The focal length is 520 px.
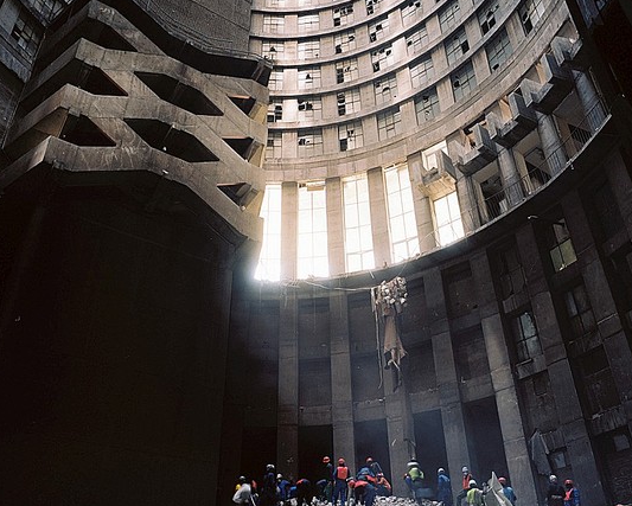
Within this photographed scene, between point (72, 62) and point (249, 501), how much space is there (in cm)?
1905

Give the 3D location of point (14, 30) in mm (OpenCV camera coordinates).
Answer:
(-14378, -10608, 25069)

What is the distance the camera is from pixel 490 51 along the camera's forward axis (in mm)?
30993

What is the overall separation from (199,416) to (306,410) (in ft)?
28.5

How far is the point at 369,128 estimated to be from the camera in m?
35.2

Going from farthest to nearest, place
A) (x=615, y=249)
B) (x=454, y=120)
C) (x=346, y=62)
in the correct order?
1. (x=346, y=62)
2. (x=454, y=120)
3. (x=615, y=249)

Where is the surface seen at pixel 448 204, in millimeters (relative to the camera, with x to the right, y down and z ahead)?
(7422, -2690, 29206)

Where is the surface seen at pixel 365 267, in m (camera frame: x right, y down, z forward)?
(2.88, 0.85, 30.02)

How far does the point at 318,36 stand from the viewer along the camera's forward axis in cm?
4022

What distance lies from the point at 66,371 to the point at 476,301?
60.0 feet

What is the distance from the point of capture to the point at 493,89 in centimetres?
2902

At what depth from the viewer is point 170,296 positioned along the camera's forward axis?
67.9 ft

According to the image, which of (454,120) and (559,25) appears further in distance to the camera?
(454,120)

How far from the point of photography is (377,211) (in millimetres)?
31510

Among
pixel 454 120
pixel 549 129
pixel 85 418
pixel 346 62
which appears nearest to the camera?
pixel 85 418

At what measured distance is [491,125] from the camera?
26.9 meters

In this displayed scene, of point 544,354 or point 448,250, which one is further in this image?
point 448,250

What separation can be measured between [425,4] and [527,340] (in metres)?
25.5

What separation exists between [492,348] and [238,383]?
41.4ft

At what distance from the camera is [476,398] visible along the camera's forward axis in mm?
23446

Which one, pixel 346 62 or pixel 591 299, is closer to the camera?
pixel 591 299

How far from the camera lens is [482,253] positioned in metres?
25.7

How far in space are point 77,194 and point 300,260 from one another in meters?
14.1
